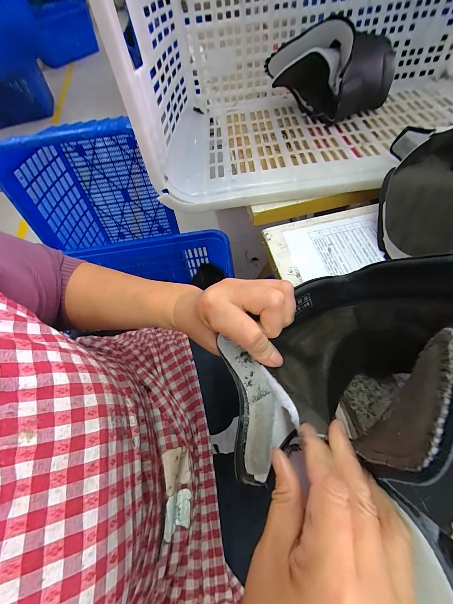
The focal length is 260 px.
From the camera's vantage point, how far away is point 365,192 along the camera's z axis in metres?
0.52

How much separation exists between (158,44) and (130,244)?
65.0 centimetres

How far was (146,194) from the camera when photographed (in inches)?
50.37

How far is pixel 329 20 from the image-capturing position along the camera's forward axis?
0.52 m

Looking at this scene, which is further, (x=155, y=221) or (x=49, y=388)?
(x=155, y=221)

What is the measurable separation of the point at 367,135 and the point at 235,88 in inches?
14.63

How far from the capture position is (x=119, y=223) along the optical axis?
53.92 inches

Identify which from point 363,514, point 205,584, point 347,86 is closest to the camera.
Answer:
point 363,514

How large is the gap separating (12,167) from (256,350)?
1012 millimetres

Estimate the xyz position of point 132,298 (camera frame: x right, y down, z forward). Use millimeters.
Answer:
(-106, -4, 292)

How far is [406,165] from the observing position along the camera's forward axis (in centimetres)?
41.1

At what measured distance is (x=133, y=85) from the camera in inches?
15.30

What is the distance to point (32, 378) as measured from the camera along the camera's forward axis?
172 mm

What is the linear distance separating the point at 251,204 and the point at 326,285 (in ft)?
1.16

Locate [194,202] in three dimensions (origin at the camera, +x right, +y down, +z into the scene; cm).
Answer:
(-6.6, -20.4, 53.2)

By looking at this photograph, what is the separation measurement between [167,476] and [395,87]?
104.9 cm

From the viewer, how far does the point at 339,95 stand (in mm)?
578

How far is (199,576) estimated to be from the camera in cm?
31.6

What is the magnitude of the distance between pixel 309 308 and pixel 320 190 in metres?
0.38

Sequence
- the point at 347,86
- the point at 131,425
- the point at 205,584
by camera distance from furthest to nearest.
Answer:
the point at 347,86
the point at 205,584
the point at 131,425

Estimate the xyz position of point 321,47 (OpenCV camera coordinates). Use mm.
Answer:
(207, -555, 565)

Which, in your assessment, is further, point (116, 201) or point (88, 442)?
point (116, 201)

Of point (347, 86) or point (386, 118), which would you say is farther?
point (386, 118)
